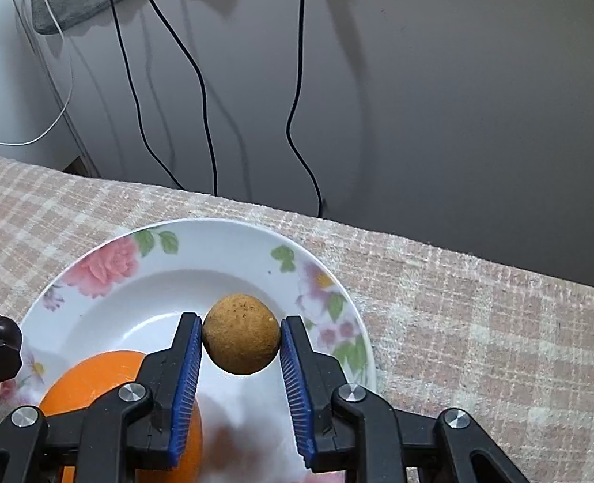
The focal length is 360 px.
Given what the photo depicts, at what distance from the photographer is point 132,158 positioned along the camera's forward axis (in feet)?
1.731

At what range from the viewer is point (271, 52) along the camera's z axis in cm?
32.8

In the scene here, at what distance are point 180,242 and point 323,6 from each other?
0.250 m

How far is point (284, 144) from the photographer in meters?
0.416

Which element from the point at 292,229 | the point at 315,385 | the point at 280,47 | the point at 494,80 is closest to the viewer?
the point at 315,385

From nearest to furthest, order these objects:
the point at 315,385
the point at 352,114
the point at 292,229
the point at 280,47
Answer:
1. the point at 315,385
2. the point at 292,229
3. the point at 280,47
4. the point at 352,114

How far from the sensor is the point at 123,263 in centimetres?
18.1

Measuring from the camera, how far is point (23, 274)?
212 mm

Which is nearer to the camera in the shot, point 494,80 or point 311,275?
point 311,275

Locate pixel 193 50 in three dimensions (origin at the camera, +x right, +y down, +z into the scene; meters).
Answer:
(-0.111, -0.219, 0.349)

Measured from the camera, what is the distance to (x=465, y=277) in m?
0.193

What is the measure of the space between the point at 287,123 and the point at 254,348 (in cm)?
32.9

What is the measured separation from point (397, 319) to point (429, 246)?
56 mm

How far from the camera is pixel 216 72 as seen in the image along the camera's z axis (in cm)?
36.7

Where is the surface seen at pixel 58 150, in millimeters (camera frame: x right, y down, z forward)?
(-414, -163, 506)

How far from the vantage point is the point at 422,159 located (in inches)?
14.32

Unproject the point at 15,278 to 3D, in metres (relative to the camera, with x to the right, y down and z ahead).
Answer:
(-0.214, 0.030, 0.209)

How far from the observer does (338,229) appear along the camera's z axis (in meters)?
0.226

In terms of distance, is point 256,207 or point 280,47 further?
point 280,47

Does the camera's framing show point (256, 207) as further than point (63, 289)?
Yes

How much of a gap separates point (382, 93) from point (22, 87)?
53.1 cm

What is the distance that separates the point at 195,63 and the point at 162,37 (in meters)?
0.052

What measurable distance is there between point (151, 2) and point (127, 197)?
238 mm
